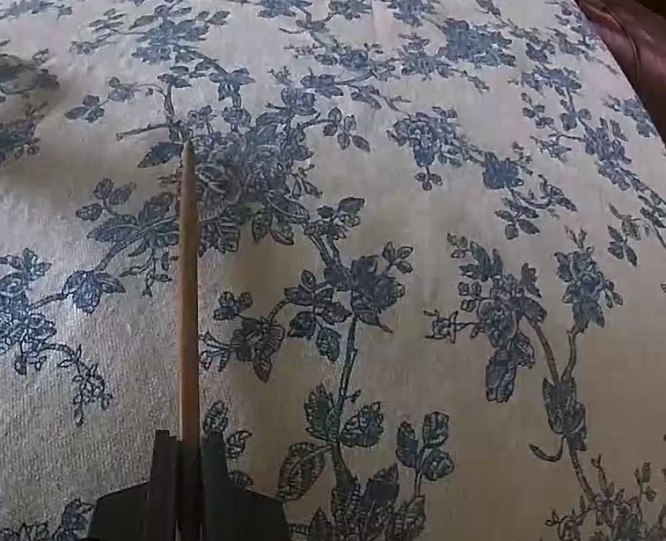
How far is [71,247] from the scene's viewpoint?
15.6cm

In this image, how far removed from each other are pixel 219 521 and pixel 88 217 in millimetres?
119

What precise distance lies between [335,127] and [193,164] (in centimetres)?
6.4

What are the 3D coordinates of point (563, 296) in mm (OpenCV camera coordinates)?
(85, 8, 184)

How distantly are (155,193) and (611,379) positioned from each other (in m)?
0.170

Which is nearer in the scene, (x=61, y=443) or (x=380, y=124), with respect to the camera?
(x=61, y=443)

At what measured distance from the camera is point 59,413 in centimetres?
12.3

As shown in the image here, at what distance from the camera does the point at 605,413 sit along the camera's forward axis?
15.7 cm

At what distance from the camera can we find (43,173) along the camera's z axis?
0.175 m

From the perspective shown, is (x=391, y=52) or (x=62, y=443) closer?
(x=62, y=443)

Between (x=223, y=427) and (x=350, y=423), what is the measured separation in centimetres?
3.3

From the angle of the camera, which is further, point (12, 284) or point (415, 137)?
point (415, 137)

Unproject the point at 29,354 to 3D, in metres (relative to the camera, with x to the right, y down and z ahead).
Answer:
(-0.083, 0.023, 0.131)

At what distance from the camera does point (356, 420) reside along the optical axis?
0.140 meters

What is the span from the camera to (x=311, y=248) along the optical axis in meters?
0.174

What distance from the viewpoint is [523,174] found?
226 mm

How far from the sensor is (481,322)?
0.169 metres
